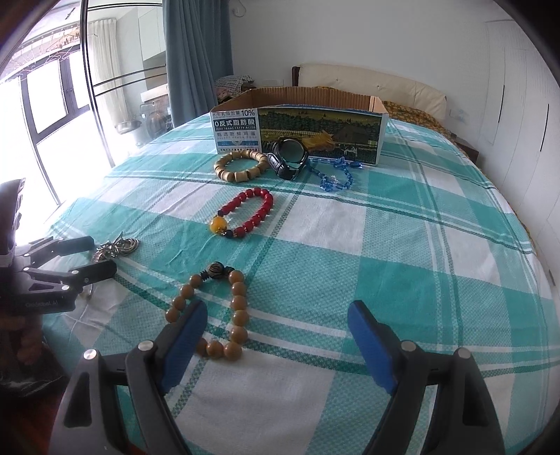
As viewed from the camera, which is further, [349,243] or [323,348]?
[349,243]

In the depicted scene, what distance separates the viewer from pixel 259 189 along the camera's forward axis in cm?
23.9

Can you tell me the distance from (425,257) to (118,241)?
0.312 metres

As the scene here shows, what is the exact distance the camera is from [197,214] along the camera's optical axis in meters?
0.225

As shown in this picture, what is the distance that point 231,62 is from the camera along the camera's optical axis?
1922 millimetres

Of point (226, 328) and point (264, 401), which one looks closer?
point (264, 401)

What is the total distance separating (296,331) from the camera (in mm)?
131

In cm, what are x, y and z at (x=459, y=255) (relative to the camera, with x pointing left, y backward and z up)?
(-18.8, -16.1, -1.3)

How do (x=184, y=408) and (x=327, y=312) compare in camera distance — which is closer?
(x=184, y=408)

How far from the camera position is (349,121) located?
0.255m

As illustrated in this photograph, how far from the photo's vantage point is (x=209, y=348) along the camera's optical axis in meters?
0.116

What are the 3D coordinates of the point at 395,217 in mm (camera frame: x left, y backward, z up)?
(-128, -205, 26)

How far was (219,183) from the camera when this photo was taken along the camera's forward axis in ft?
0.890

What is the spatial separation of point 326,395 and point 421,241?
0.167 meters

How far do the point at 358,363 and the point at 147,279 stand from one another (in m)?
0.178

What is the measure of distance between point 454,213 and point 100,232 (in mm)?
469

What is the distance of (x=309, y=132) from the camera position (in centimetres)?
28.3
